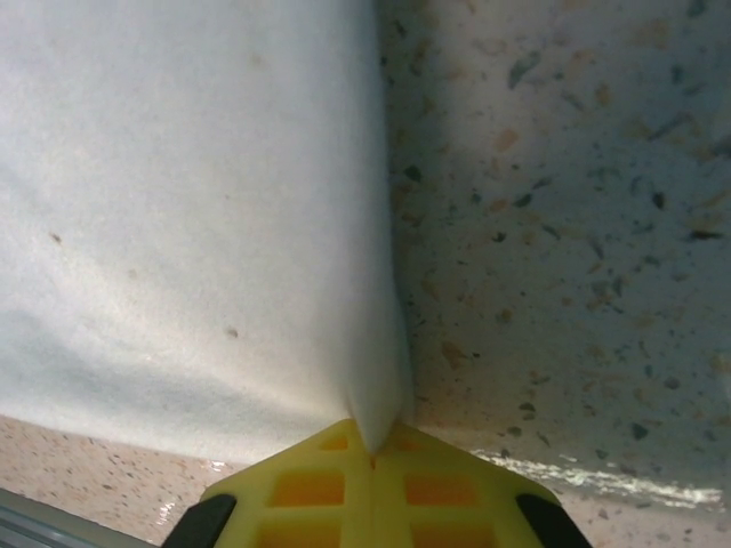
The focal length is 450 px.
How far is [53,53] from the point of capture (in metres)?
0.083

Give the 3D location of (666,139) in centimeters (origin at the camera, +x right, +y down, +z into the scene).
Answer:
(3.8, -1.8, 5.6)

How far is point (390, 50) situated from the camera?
0.065 meters

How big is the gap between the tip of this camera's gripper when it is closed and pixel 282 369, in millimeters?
26

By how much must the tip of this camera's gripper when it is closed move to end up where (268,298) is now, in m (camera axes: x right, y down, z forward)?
(-0.022, -0.030, 0.001)

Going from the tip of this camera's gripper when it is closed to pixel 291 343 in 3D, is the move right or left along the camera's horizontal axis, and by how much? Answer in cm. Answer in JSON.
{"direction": "left", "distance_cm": 1.8}

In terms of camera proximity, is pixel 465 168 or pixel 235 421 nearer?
pixel 465 168

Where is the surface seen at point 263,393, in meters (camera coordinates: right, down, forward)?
(-0.025, 0.028, 0.109)

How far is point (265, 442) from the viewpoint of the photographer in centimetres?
11.9

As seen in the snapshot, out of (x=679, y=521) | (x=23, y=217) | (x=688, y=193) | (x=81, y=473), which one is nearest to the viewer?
(x=688, y=193)

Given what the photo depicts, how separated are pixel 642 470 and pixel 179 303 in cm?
10.1

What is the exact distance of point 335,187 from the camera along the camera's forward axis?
0.076 meters

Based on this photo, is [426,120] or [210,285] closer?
[426,120]

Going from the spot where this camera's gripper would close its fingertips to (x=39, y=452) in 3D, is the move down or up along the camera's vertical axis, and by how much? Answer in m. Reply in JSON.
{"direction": "down", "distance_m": 0.041}

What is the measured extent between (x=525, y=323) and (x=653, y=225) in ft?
0.080

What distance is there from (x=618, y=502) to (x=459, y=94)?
7.9cm

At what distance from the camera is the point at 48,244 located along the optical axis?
4.41 inches

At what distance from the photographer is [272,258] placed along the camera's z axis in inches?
3.47

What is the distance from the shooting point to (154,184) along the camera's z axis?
0.297 ft

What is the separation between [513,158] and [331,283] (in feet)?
0.129

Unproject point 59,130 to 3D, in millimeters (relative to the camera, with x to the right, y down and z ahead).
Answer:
(-64, -31, 92)

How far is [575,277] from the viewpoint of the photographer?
2.70 inches

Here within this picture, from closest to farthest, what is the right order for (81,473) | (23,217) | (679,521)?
1. (679,521)
2. (23,217)
3. (81,473)

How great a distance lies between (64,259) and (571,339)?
118 mm

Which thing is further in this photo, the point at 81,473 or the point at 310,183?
the point at 81,473

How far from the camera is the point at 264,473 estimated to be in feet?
0.226
